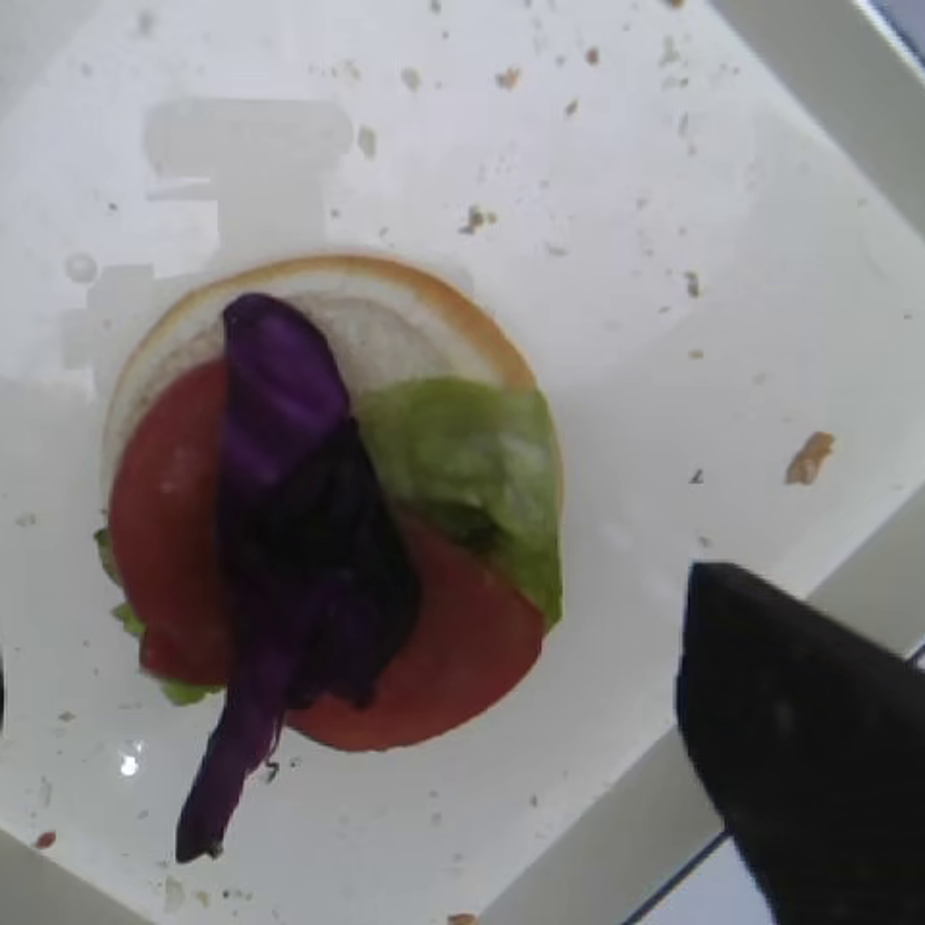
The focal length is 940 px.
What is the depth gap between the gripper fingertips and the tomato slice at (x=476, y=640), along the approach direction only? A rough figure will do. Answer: 2in
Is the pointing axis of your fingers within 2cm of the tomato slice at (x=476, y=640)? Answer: nope
